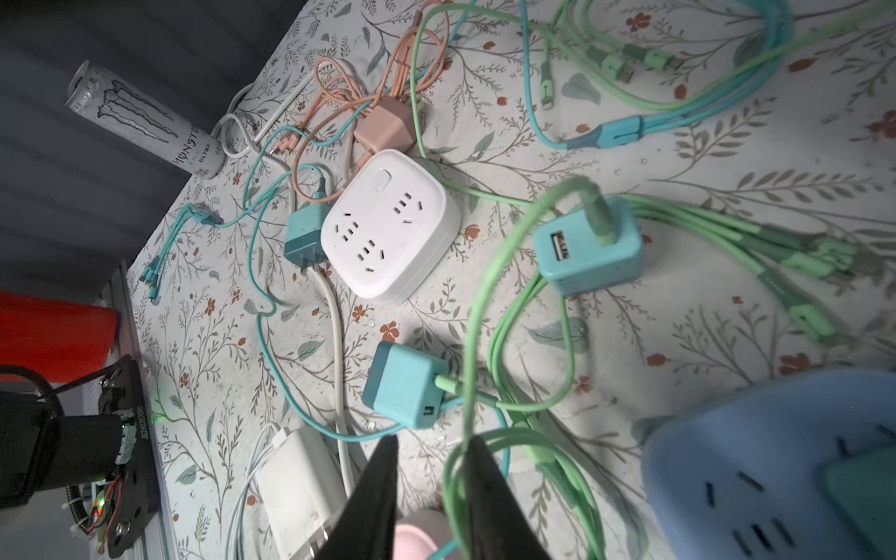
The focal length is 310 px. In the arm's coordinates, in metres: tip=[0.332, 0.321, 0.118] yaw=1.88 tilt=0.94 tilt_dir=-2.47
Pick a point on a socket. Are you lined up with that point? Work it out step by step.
Socket: at (393, 218)
Spot straight below the gripper: (507, 432)
Offset right in the image ~ -0.062 m
Offset up in the image ~ 0.130 m
Image right, in the arm's axes = (cos(yaw), sin(yaw)) = (cos(1.88), sin(1.88)) = (-0.304, 0.953)
Image up, in the arm's axes = (-sin(yaw), cos(yaw)) = (-0.953, -0.304)
Move = offset right * image right + offset up * image up = -0.062 * (-0.304, 0.953) + 0.130 * (-0.953, -0.304) = (-0.105, -0.099) m
New position = tip + move = (0.332, 0.321) + (-0.105, -0.099) = (0.227, 0.222) m
Length of the move = sqrt((-0.105)**2 + (-0.099)**2) = 0.144 m
Lined up (within 0.02 m)? 0.144 >= 0.02, so no
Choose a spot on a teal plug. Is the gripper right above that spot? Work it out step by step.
Teal plug: at (586, 261)
Spot straight below the gripper: (507, 432)
Offset right in the image ~ 0.054 m
Offset up in the image ~ 0.064 m
Image right, in the arm's axes = (cos(yaw), sin(yaw)) = (cos(1.88), sin(1.88)) = (-0.304, 0.953)
Image up, in the arm's axes = (-sin(yaw), cos(yaw)) = (-0.953, -0.304)
Move = offset right * image right + offset up * image up = 0.054 * (-0.304, 0.953) + 0.064 * (-0.953, -0.304) = (-0.077, 0.032) m
New position = tip + move = (0.332, 0.321) + (-0.077, 0.032) = (0.255, 0.353) m
Length of the move = sqrt((-0.077)**2 + 0.032**2) = 0.083 m
Lined up (within 0.02 m)? 0.083 >= 0.02, so no
